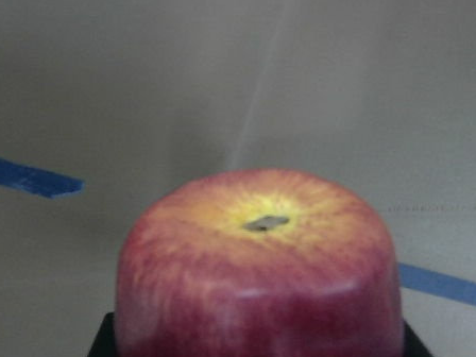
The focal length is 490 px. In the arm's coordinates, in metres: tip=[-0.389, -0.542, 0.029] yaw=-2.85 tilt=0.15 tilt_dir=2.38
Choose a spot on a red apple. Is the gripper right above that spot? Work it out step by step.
Red apple: at (258, 299)
Spot straight below the gripper: (236, 280)
Error right in the image: about -0.002 m
Error up in the image: about 0.029 m (as if seen from straight overhead; perspective puts the point's pixel below the landing spot)
Image right, in the arm's axes = (cos(yaw), sin(yaw)) = (cos(-2.85), sin(-2.85)) = (-0.958, -0.287)
Image up, in the arm's axes = (-sin(yaw), cos(yaw)) = (0.287, -0.958)
Move = error right * image right + error up * image up = -0.002 * (-0.958, -0.287) + 0.029 * (0.287, -0.958) = (0.010, -0.027) m
Target = tip + move = (-0.389, -0.542) + (0.010, -0.027) = (-0.379, -0.569) m
Distance to move = sqrt(0.010^2 + (-0.027)^2) = 0.029 m
Lined up (within 0.02 m)? 0.029 >= 0.02, so no
